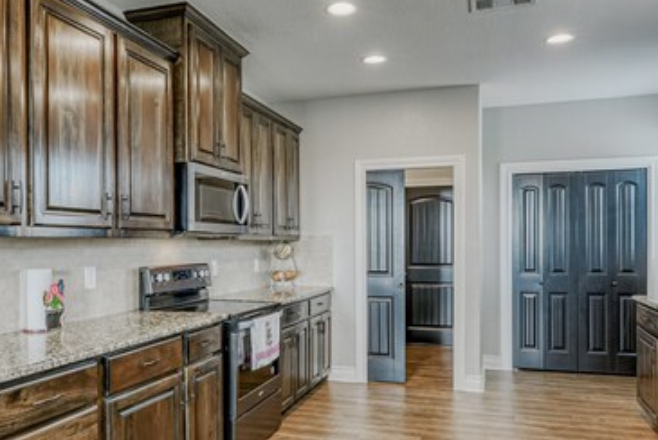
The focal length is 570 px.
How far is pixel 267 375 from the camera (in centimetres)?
387

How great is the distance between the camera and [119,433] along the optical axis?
2.34m

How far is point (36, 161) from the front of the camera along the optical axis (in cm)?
231

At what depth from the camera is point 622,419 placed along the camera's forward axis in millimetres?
4324

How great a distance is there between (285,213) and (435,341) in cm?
316

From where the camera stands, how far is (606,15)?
141 inches

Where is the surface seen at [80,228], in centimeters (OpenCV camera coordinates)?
(-112, 4, 255)

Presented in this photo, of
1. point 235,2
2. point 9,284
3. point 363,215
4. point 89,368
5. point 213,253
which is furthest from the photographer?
point 363,215

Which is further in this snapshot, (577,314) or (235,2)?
(577,314)

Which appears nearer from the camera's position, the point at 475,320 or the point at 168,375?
the point at 168,375

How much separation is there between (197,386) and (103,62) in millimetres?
1694

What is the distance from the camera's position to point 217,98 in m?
3.66

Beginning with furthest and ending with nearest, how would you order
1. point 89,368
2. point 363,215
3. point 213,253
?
point 363,215, point 213,253, point 89,368

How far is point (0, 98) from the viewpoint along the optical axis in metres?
2.16

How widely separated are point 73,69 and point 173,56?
84 centimetres

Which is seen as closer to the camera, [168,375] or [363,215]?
[168,375]

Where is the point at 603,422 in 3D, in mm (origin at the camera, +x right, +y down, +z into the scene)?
(2008, 1496, 4231)

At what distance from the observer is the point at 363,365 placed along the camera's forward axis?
5426 millimetres

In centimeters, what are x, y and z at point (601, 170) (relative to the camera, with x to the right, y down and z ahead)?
(265, -47, 574)

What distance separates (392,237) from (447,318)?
2.29 metres

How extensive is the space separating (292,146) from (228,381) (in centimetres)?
272

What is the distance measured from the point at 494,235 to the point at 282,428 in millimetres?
3115

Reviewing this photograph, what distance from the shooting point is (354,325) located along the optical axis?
5.43m
